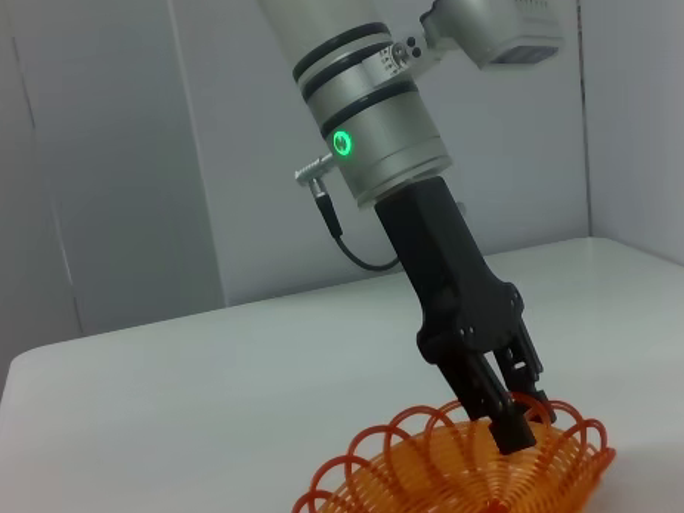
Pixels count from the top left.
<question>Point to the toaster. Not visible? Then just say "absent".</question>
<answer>absent</answer>
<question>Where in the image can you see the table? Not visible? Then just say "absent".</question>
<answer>(169,367)</answer>
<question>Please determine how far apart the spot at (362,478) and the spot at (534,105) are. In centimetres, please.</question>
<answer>55.8 centimeters.</answer>
